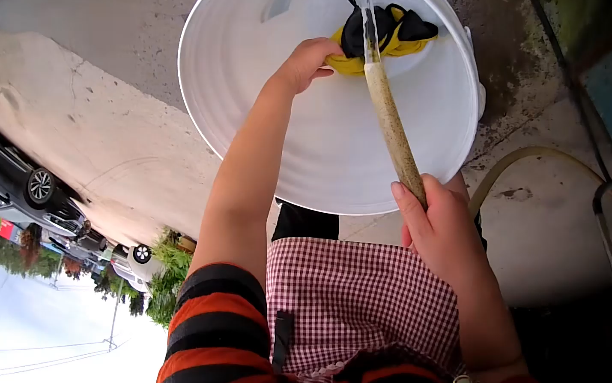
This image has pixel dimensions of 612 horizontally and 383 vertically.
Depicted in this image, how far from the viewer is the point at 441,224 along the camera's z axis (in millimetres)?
201

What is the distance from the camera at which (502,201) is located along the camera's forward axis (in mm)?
724

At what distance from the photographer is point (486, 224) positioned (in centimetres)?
86.6

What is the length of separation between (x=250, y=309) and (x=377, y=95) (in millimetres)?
211

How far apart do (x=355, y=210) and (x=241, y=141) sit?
0.519 ft

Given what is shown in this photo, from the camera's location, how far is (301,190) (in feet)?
1.135

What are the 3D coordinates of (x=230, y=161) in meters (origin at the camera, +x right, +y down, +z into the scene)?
(-0.080, -0.032, 0.270)

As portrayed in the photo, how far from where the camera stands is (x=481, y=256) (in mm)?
186

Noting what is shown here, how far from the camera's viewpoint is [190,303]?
0.566 feet

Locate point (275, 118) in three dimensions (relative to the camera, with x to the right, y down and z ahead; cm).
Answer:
(-3.6, -8.5, 30.0)

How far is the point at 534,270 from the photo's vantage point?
1.528 metres

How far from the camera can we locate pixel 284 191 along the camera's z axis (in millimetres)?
354

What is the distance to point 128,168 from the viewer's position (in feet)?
5.411

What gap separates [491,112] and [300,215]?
495mm

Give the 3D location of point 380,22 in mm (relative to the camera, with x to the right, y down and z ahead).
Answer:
(125, -302, 382)

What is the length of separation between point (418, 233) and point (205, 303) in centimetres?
18.4
